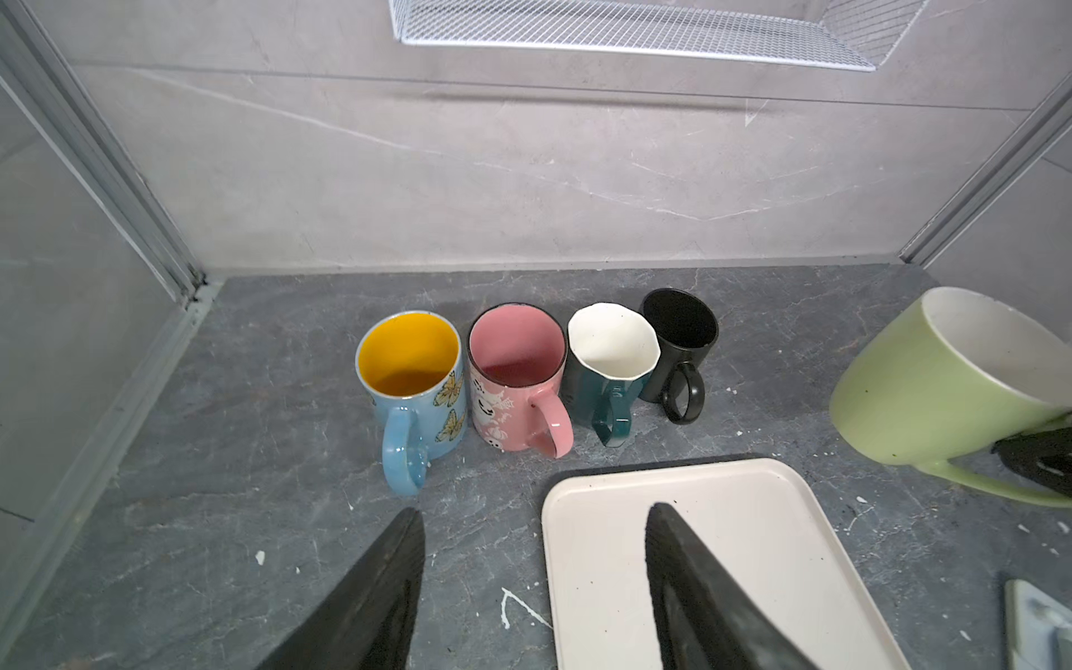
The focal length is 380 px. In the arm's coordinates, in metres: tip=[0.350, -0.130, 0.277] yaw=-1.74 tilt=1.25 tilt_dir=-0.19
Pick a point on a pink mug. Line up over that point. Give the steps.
Pink mug: at (515, 336)
Spot straight below the gripper: (501, 656)
Gap right in the picture: about -0.002 m
Gap up in the picture: about 0.214 m
Picture right, in the arm's axes = (cos(yaw), sin(yaw)) = (cos(-1.74), sin(-1.74)) = (-0.168, -0.986)
Picture up, in the arm's axes = (-sin(yaw), cos(yaw)) = (0.986, -0.168)
Move = gap right * picture right + gap up * picture up = -0.002 * (-0.168, -0.986) + 0.214 * (0.986, -0.168) = (0.211, -0.034) m
Target = tip + move = (0.350, -0.130) + (0.211, -0.034) = (0.561, -0.164) m
Length of the move = sqrt(0.211^2 + (-0.034)^2) = 0.214 m
Lined up before the move (within 0.02 m)? 0.214 >= 0.02, so no
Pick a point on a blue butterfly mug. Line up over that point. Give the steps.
Blue butterfly mug: at (407, 361)
Spot straight below the gripper: (501, 656)
Gap right in the picture: about -0.104 m
Gap up in the picture: about 0.198 m
Picture right, in the arm's axes = (cos(yaw), sin(yaw)) = (cos(-1.74), sin(-1.74)) = (-0.168, -0.986)
Picture up, in the arm's axes = (-sin(yaw), cos(yaw)) = (0.986, -0.168)
Move = gap right * picture right + gap up * picture up = -0.104 * (-0.168, -0.986) + 0.198 * (0.986, -0.168) = (0.213, 0.069) m
Target = tip + move = (0.350, -0.130) + (0.213, 0.069) = (0.563, -0.061) m
Length of the move = sqrt(0.213^2 + 0.069^2) = 0.224 m
Lined up before the move (within 0.02 m)? 0.224 >= 0.02, so no
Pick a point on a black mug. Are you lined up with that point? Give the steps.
Black mug: at (683, 319)
Spot straight below the gripper: (501, 656)
Gap right in the picture: about 0.186 m
Gap up in the picture: about 0.265 m
Picture right, in the arm's axes = (cos(yaw), sin(yaw)) = (cos(-1.74), sin(-1.74)) = (-0.168, -0.986)
Picture up, in the arm's axes = (-sin(yaw), cos(yaw)) = (0.986, -0.168)
Move = gap right * picture right + gap up * picture up = 0.186 * (-0.168, -0.986) + 0.265 * (0.986, -0.168) = (0.230, -0.228) m
Target = tip + move = (0.350, -0.130) + (0.230, -0.228) = (0.580, -0.358) m
Length of the move = sqrt(0.230^2 + (-0.228)^2) = 0.324 m
Lined up (within 0.02 m)? 0.324 >= 0.02, so no
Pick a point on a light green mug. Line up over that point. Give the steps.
Light green mug: at (962, 375)
Spot straight below the gripper: (501, 656)
Gap right in the picture: about 0.247 m
Gap up in the picture: about 0.095 m
Picture right, in the arm's axes = (cos(yaw), sin(yaw)) = (cos(-1.74), sin(-1.74)) = (-0.168, -0.986)
Picture up, in the arm's axes = (-sin(yaw), cos(yaw)) = (0.986, -0.168)
Move = gap right * picture right + gap up * picture up = 0.247 * (-0.168, -0.986) + 0.095 * (0.986, -0.168) = (0.052, -0.260) m
Target = tip + move = (0.350, -0.130) + (0.052, -0.260) = (0.402, -0.390) m
Length of the move = sqrt(0.052^2 + (-0.260)^2) = 0.265 m
Lined up before the move (within 0.02 m)? 0.265 >= 0.02, so no
